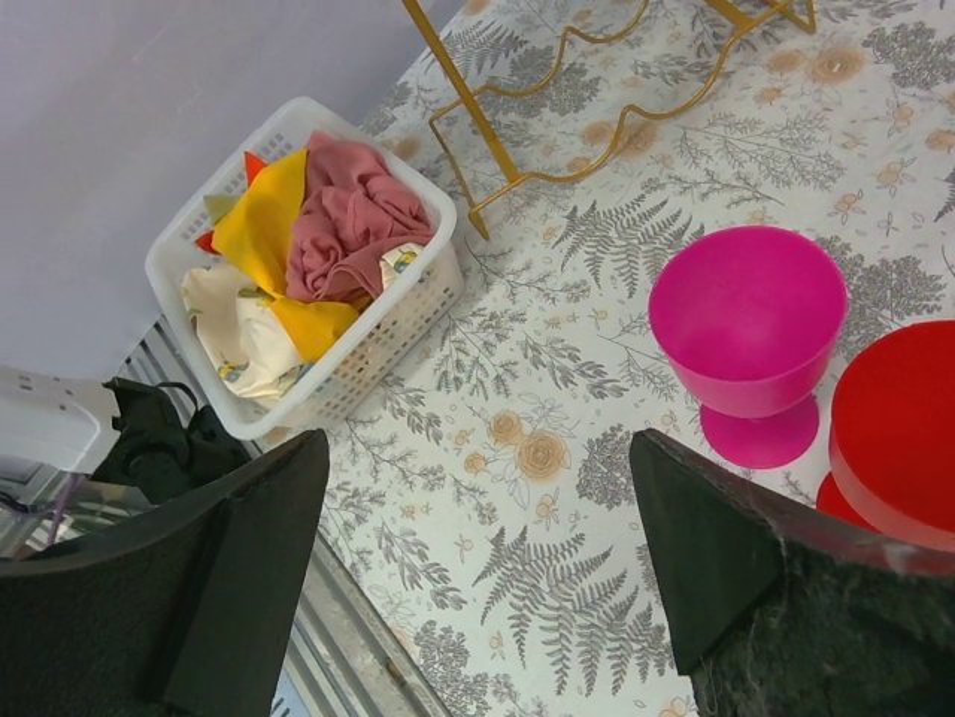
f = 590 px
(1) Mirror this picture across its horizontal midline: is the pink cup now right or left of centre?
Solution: Right.
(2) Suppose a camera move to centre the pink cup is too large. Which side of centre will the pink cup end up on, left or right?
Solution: Left.
